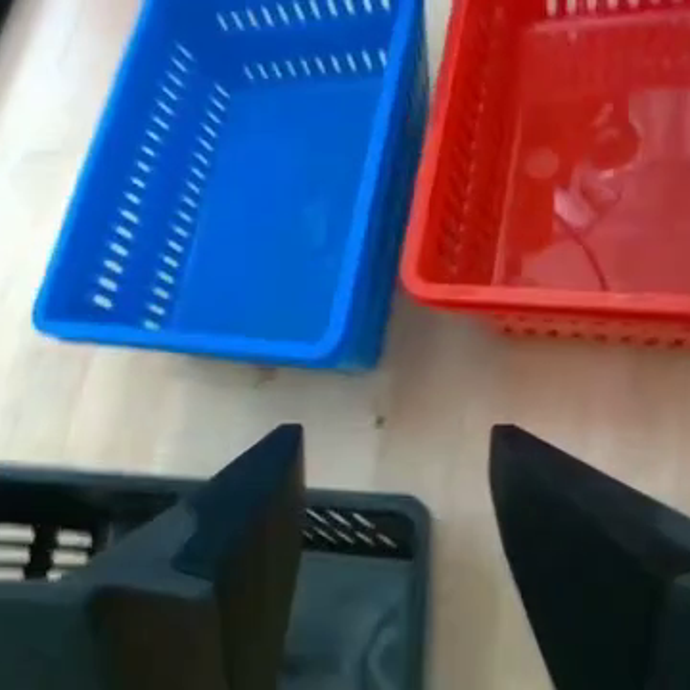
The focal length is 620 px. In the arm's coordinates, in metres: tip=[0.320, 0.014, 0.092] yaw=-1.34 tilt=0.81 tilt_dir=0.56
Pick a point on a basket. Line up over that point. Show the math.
Basket: at (357, 522)
Going straight down, the gripper lands at: (477, 529)
Error right in the picture: about -0.028 m
Error up in the picture: about -0.002 m
Picture right, in the arm's axes = (cos(yaw), sin(yaw)) = (cos(-1.34), sin(-1.34)) = (0.229, -0.973)
Picture up, in the arm's axes = (-sin(yaw), cos(yaw)) = (0.973, 0.229)
Move = error right * picture right + error up * picture up = -0.028 * (0.229, -0.973) + (-0.002) * (0.973, 0.229) = (-0.008, 0.027) m
Goal = tip + move = (0.320, 0.014) + (-0.008, 0.027) = (0.312, 0.041) m
Length of the move = sqrt((-0.008)^2 + 0.027^2) = 0.028 m
Lined up already (within 0.02 m)? 0.028 >= 0.02, so no
